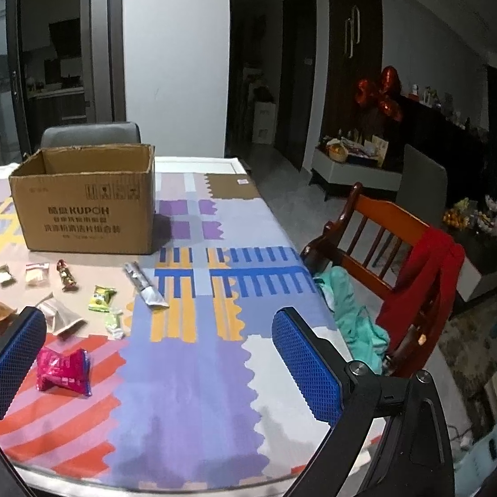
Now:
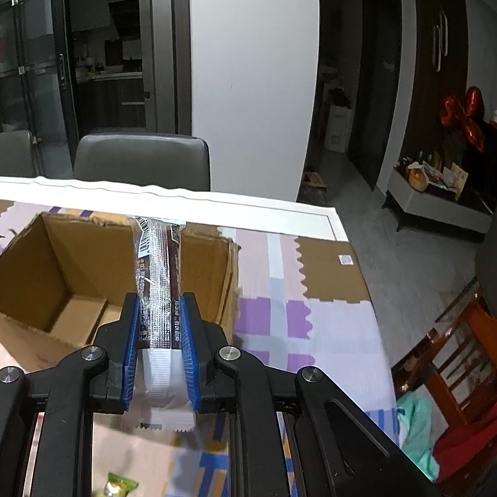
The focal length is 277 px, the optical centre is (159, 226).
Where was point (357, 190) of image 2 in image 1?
[285, 173]
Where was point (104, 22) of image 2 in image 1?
[44, 43]
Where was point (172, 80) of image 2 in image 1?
[109, 89]
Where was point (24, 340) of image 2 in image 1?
[44, 192]
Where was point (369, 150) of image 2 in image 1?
[294, 137]
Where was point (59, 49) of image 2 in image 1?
[12, 68]
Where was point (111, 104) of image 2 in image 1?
[52, 120]
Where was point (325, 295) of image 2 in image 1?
[226, 196]
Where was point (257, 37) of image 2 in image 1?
[177, 48]
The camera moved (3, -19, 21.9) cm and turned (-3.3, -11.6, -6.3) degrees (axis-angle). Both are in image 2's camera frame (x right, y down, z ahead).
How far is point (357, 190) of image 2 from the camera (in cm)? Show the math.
Same point in image 1: (285, 173)
Lens distortion: too large to triangulate
Depth by eye ≈ 209.3 cm
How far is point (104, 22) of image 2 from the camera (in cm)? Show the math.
Same point in image 1: (44, 43)
Lens distortion: too large to triangulate
Depth by eye ≈ 276.4 cm
